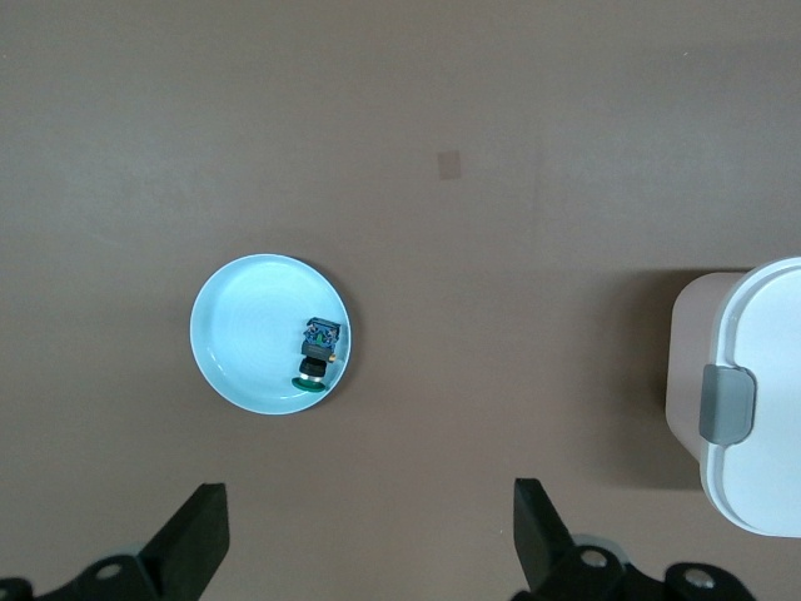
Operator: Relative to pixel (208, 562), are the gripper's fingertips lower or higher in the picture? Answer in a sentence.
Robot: The gripper's fingertips are higher in the picture.
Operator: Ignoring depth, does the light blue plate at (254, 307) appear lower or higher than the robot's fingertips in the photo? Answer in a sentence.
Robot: In the photo, the light blue plate at (254, 307) appears higher than the robot's fingertips.
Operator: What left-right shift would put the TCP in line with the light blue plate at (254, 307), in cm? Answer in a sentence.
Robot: I need to move sideways to line up with the light blue plate at (254, 307), and the move is 16.2 cm left.
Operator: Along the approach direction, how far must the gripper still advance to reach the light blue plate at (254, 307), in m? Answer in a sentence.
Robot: The forward distance from the fingertips along the tool axis to the light blue plate at (254, 307) is 0.396 m.
